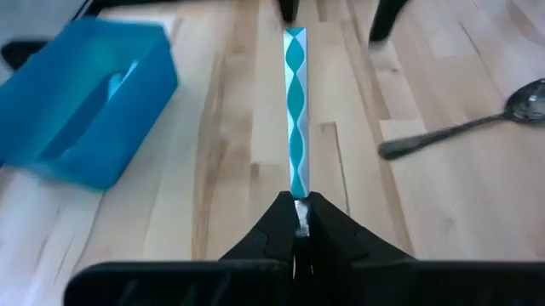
What's farther from the viewpoint: point (48, 87) or point (234, 21)?
(a) point (48, 87)
(b) point (234, 21)
Answer: b
Camera distance of point (410, 47)?
(a) 14.4 centimetres
(b) 34.2 centimetres
(c) 22.2 centimetres
Answer: b
Depth to point (178, 70), please.
(a) 35.7 centimetres
(b) 20.2 centimetres
Answer: a
Can you tell how far point (268, 172) is from the camera?
(a) 18.0 centimetres
(b) 26.1 centimetres
Answer: b
How much is the distance from point (178, 70) to point (234, 21)?
(a) 12.1 centimetres
(b) 7.8 centimetres
Answer: a
